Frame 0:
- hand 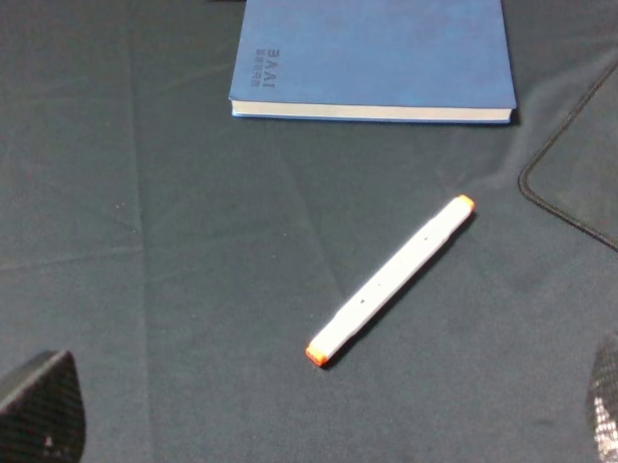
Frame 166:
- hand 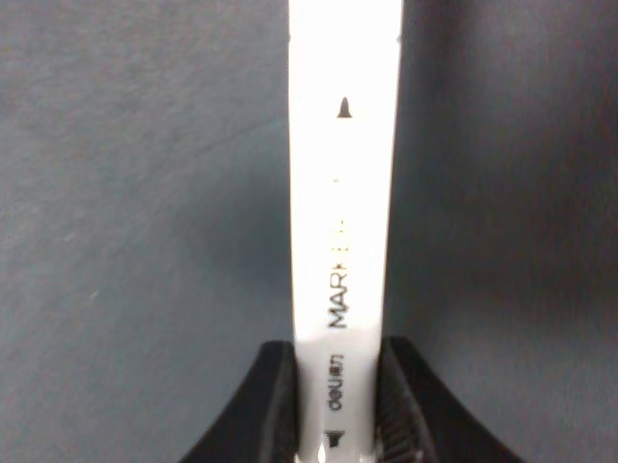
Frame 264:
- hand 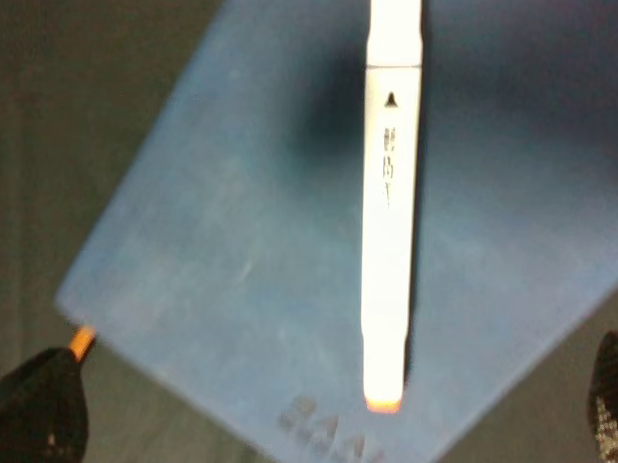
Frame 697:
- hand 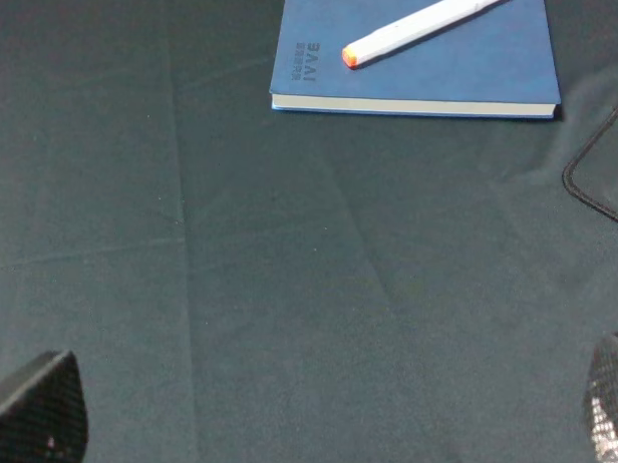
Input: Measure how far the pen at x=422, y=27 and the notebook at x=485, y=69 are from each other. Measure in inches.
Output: 2.3
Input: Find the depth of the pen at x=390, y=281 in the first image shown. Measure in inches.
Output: 13.4
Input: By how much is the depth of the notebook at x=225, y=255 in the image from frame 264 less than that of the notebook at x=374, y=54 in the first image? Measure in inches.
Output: 8.8
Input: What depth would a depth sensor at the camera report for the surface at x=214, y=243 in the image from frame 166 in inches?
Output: 5.2
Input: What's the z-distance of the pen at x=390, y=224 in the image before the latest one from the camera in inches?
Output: 7.0
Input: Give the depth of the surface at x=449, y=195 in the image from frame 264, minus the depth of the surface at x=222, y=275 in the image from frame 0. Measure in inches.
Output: -7.6
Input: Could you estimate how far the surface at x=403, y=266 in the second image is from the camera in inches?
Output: 5.2
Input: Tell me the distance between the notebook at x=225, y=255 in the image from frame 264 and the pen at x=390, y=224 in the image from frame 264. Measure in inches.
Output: 2.3
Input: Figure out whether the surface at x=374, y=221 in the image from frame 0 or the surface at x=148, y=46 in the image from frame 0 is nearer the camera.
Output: surface at x=374, y=221 in the image from frame 0
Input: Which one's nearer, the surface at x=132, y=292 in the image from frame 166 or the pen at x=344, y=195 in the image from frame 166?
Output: pen at x=344, y=195 in the image from frame 166
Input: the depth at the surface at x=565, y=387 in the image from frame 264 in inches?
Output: 7.1
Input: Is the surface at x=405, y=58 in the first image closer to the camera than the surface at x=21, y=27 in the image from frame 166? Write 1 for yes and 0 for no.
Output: 0
